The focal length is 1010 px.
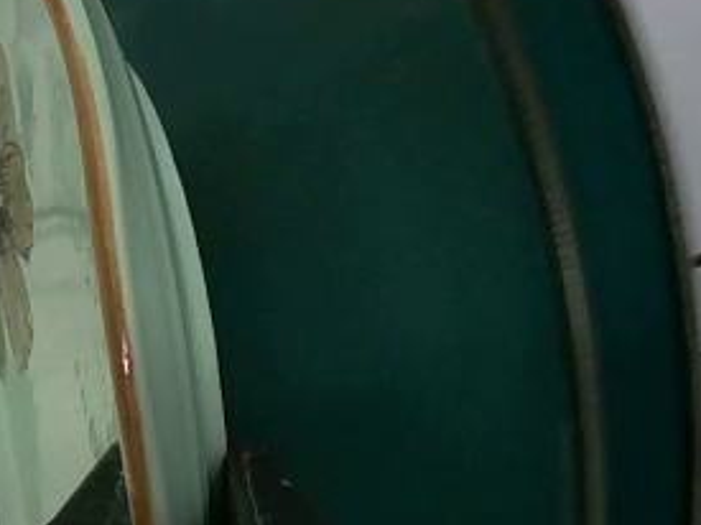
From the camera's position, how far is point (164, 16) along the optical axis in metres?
0.219

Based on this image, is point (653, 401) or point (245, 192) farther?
point (245, 192)

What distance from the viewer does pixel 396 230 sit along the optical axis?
0.603ft

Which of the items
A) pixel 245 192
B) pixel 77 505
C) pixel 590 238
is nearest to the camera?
pixel 77 505

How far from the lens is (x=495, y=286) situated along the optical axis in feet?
0.575

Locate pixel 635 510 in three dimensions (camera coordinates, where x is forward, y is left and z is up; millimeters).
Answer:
(177, -48, -42)

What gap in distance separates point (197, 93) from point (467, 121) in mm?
63

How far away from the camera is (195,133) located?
0.212 meters

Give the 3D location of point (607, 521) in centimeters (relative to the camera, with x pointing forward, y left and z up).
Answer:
(17.1, -4.2, -4.3)

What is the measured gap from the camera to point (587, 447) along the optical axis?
170 mm

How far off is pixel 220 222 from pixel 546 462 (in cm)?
8.0

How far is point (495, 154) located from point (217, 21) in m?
0.069

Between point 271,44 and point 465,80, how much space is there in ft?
0.139

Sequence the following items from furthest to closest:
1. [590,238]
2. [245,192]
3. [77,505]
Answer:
1. [245,192]
2. [590,238]
3. [77,505]

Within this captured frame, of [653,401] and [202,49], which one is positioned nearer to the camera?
[653,401]

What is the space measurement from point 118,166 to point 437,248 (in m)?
0.071

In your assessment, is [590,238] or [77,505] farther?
[590,238]

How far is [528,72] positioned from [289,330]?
0.064 m

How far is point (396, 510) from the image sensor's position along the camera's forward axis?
18.3 centimetres

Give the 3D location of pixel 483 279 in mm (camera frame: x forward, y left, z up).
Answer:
(176, -22, -3)

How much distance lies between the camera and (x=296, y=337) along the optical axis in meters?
0.196

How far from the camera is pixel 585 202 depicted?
17.9cm

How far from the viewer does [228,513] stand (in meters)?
0.127
